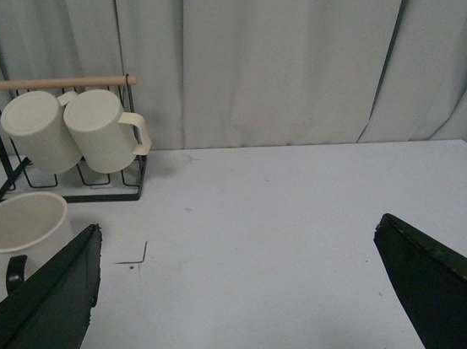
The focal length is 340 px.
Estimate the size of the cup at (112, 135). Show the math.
Physical size ≈ 11.6 cm
Edges: (88, 91), (128, 164)
Size in the image = sqrt((128 - 88)^2 + (164 - 91)^2) = 83 px
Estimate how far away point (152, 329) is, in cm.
34.3
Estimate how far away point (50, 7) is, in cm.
49.4
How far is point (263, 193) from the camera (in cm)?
53.0
